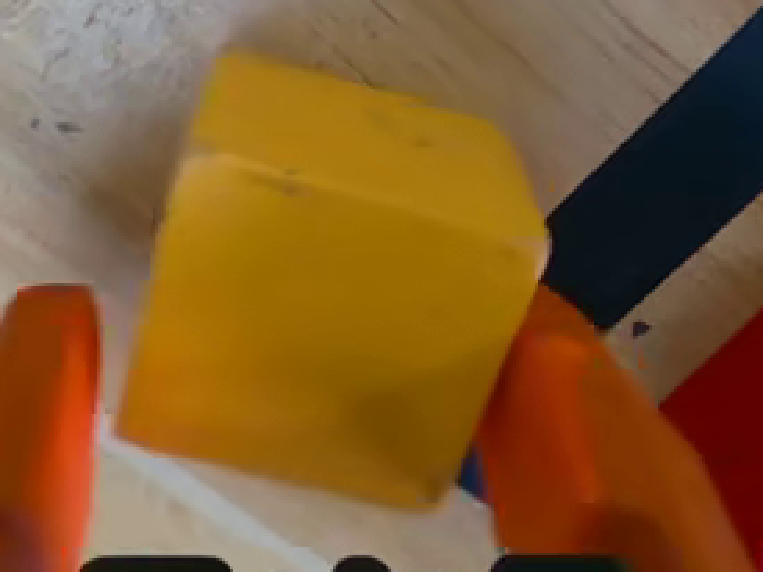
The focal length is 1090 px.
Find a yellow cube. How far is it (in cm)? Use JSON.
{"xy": [353, 237], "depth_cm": 11.5}
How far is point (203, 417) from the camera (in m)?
0.123
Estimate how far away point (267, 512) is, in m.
0.179
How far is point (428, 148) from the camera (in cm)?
13.1
